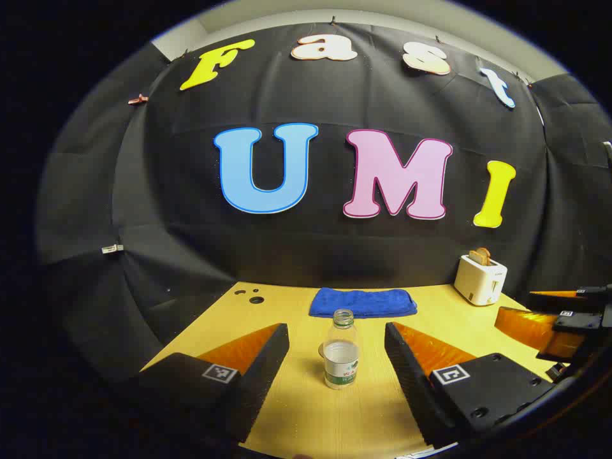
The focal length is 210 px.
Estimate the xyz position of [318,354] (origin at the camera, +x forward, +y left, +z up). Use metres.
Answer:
(0.387, -0.016, -0.318)

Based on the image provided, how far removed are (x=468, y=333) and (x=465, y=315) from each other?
0.105 metres

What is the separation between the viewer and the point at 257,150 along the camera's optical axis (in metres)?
0.550

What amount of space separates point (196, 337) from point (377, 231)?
63.2 centimetres

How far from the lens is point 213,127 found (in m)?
0.539

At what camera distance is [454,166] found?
50.3cm

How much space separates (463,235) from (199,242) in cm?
92.1

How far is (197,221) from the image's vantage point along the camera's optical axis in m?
0.628

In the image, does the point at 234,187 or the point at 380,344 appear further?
the point at 234,187

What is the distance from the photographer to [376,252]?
0.618 m

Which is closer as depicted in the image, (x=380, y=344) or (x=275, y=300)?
(x=380, y=344)

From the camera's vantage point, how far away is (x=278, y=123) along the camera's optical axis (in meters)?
0.524

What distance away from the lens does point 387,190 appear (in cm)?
54.8

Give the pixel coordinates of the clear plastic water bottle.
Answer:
[342, 350]

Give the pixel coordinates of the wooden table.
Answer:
[307,421]

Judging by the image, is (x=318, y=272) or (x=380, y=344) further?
(x=318, y=272)

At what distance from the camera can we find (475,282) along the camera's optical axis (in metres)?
0.482

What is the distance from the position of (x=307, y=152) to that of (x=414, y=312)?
61.7 centimetres

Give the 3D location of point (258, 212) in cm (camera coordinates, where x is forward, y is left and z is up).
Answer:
(59.3, 14.0, 5.6)
